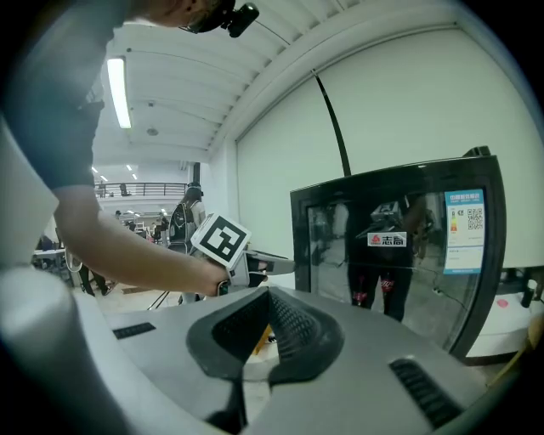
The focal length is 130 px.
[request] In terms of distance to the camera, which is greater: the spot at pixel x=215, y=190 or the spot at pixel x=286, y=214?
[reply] spot at pixel x=215, y=190
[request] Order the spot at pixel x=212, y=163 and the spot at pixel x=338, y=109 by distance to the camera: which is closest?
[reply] spot at pixel x=338, y=109
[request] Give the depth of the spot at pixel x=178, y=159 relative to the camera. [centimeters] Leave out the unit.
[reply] 232
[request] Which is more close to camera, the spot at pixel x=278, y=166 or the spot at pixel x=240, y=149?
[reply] spot at pixel x=278, y=166
